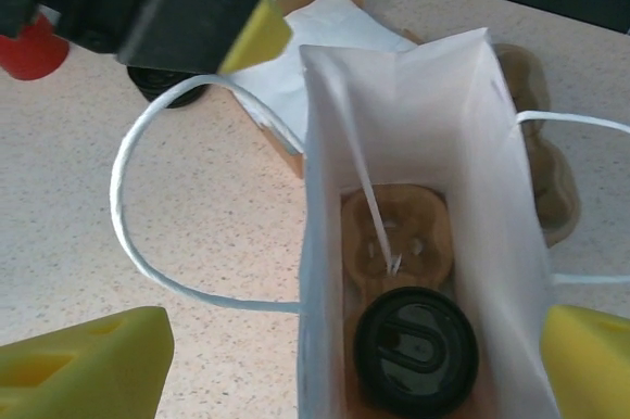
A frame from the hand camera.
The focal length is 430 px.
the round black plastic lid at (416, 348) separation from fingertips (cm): 22.8
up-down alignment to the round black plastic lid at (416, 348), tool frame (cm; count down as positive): 17.2
